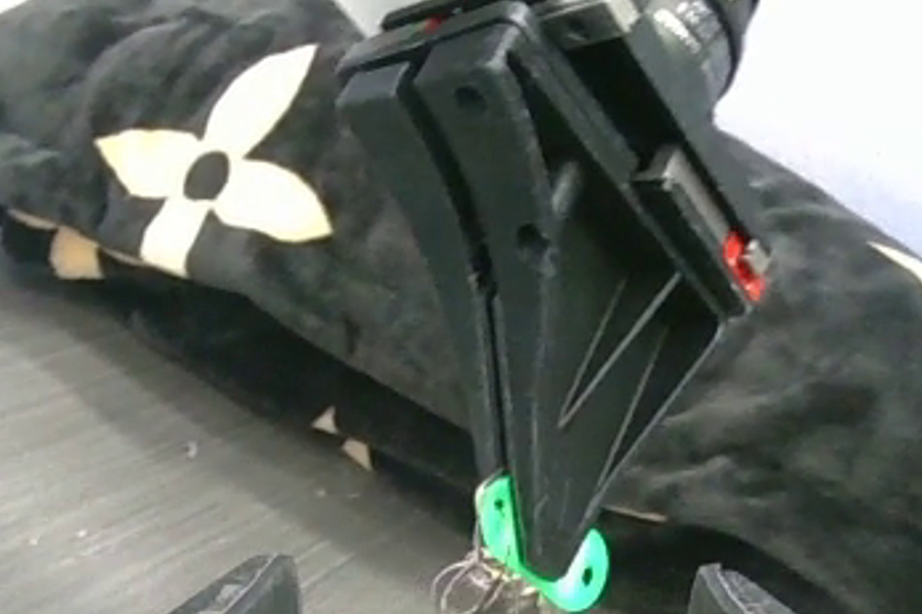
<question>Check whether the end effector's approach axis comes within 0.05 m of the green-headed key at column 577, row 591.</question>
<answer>no</answer>
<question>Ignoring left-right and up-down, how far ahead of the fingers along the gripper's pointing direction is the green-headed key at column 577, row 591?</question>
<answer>It's 2.5 in.</answer>
